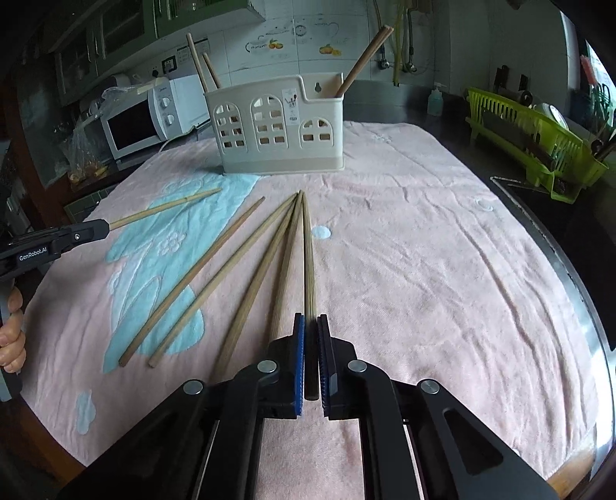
- the loose chopsticks at (216, 277) depth (from camera): 19.6cm.
- pixel (144, 342)-the holder at (277, 127) closer to camera: Pixel (144, 342).
- pixel (414, 152) z-depth: 37.4cm.
- lens-to-pixel (144, 238) distance: 25.8cm.
- camera-to-pixel (265, 323) distance: 16.6cm.
